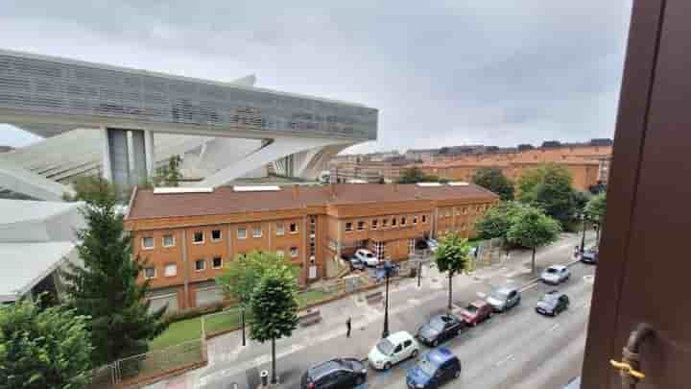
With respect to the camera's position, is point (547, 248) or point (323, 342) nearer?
point (323, 342)

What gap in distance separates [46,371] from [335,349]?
10.7 metres

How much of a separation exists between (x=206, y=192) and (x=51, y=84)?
3328cm

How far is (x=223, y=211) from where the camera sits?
71.3 feet

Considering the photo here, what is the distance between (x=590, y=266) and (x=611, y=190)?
31045 mm

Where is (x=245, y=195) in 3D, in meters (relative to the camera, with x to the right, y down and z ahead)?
(-9.11, 0.09, 25.08)

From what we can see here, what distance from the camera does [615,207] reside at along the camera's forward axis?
131 cm

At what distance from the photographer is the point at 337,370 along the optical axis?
11.3 m

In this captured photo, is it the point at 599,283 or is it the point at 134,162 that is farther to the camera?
the point at 134,162

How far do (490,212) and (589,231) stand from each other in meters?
17.7

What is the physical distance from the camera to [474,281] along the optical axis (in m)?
21.7

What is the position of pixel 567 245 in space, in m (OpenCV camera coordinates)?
(24.46, 5.60, 30.39)

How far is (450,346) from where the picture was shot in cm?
1422

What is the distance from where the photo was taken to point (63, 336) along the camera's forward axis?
908 centimetres

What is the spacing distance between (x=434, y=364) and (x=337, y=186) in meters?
21.4

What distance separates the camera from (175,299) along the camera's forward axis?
66.3 ft

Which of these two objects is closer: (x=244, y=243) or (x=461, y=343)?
(x=461, y=343)

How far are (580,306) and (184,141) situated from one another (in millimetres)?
68048

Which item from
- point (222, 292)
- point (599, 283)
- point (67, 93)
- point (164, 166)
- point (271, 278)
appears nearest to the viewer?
point (599, 283)

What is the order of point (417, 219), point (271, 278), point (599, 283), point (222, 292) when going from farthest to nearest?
point (417, 219) → point (222, 292) → point (271, 278) → point (599, 283)

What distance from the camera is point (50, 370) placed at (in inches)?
333

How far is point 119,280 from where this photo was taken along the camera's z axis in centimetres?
1248

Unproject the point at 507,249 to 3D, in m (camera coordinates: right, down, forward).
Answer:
(16.30, 5.52, 27.83)
